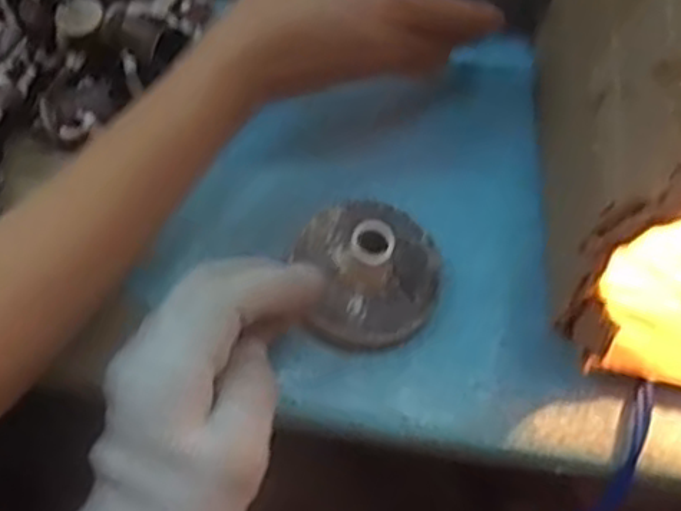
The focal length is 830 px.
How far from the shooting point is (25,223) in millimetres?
346

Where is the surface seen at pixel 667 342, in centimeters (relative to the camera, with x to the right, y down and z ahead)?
(15.4, 3.9, 43.5)

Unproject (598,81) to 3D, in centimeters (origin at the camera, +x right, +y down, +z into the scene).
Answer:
(11.9, -8.4, 40.6)

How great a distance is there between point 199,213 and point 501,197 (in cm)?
16.8

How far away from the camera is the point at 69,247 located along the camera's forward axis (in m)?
0.354

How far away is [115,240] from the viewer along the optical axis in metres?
0.367

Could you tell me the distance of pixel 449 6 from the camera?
0.420m

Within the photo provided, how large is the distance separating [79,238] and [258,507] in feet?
1.047

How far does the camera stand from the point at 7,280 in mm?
340

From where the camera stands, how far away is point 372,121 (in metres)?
0.492

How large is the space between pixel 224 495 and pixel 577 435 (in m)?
0.178

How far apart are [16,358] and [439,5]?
26.3 centimetres

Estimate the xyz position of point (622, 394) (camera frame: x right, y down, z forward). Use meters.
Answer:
(0.133, 0.065, 0.437)

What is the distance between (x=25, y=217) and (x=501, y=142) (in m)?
0.272

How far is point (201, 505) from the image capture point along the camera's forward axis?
1.150ft

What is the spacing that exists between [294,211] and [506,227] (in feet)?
0.380

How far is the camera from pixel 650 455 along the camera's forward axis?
1.414 feet

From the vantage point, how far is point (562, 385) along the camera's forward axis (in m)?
0.441
